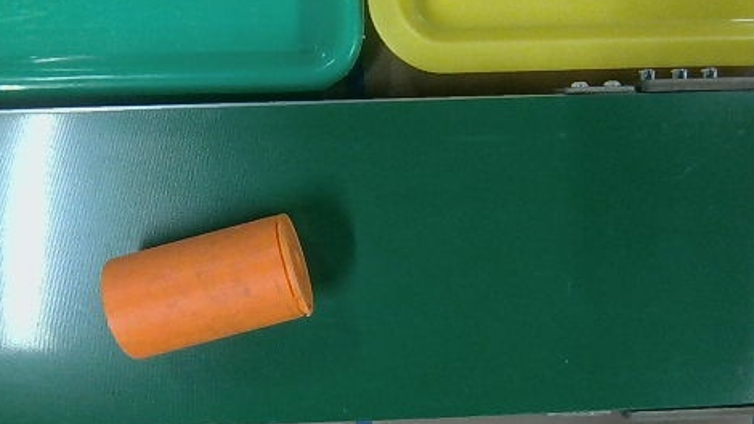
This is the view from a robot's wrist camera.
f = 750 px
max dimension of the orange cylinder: 8.6 cm.
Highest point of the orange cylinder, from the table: 10.3 cm.
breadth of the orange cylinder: 4.5 cm.
